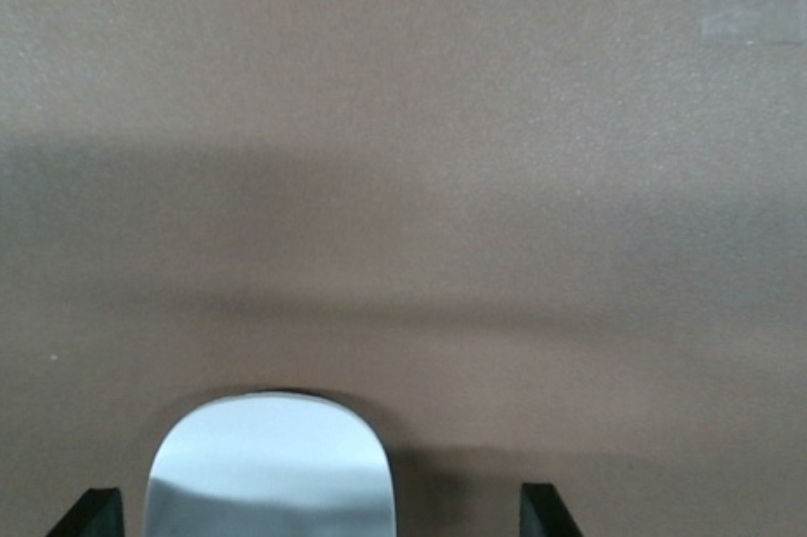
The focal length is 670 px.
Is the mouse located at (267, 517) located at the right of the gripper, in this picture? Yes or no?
No

